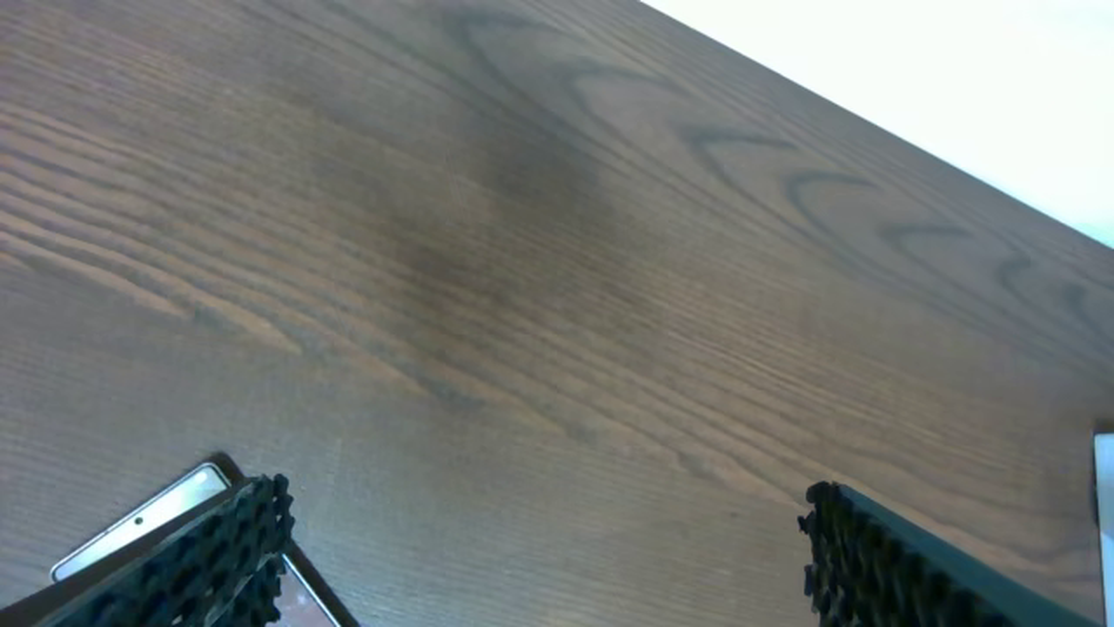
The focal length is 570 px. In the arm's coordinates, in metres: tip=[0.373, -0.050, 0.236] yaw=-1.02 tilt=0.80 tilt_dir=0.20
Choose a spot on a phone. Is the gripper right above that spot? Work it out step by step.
Phone: at (195, 481)
Spot straight below the gripper: (411, 487)
Gap right in the image ≈ -0.106 m
Gap up in the image ≈ 0.002 m
Image right, in the arm's axes = (cos(yaw), sin(yaw)) = (cos(-1.02), sin(-1.02)) = (0.523, -0.852)
Image up, in the arm's axes = (-sin(yaw), cos(yaw)) = (0.852, 0.523)
Move = gap right * image right + gap up * image up = -0.106 * (0.523, -0.852) + 0.002 * (0.852, 0.523) = (-0.054, 0.091) m
Goal = tip + move = (0.373, -0.050) + (-0.054, 0.091) = (0.319, 0.041) m
Length of the move = sqrt((-0.054)^2 + 0.091^2) = 0.106 m
Lined up (within 0.02 m)? 0.106 >= 0.02, so no
